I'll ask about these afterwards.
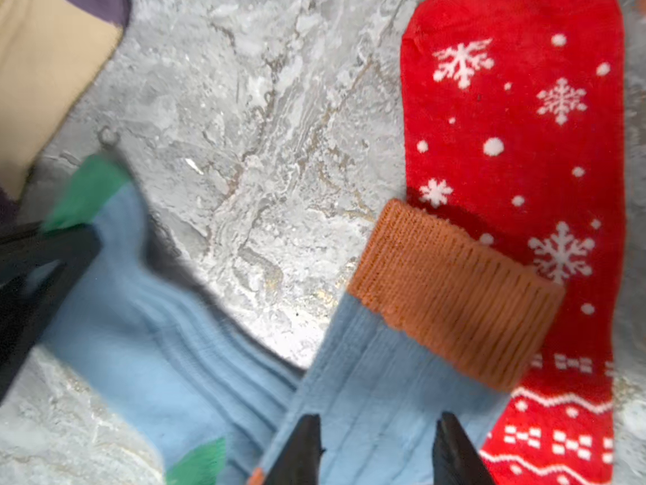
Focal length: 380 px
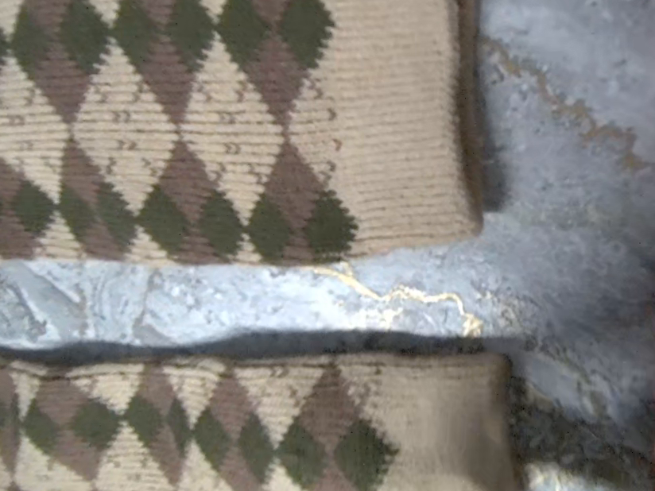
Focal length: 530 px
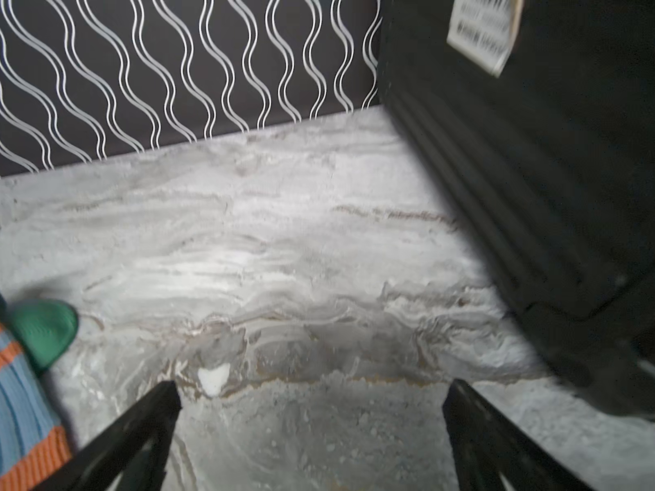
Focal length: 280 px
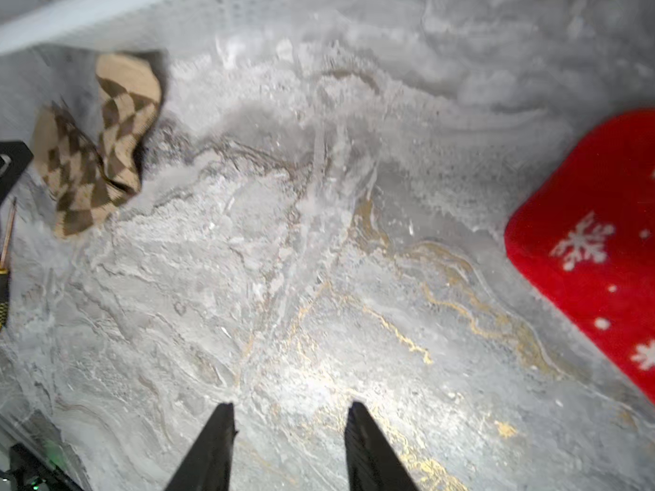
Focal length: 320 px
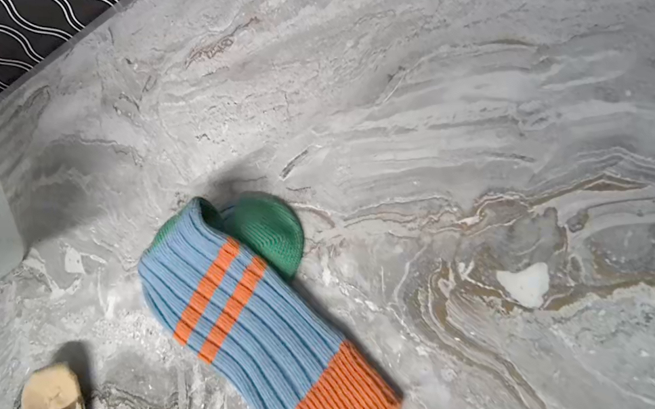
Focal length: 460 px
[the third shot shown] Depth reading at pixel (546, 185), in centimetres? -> 13.5 cm
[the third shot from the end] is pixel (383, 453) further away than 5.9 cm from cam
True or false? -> True
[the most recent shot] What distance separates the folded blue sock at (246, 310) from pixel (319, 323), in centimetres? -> 4.4 cm
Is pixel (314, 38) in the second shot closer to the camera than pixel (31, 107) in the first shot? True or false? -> True
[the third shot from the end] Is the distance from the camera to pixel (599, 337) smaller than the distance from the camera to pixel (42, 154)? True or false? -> True
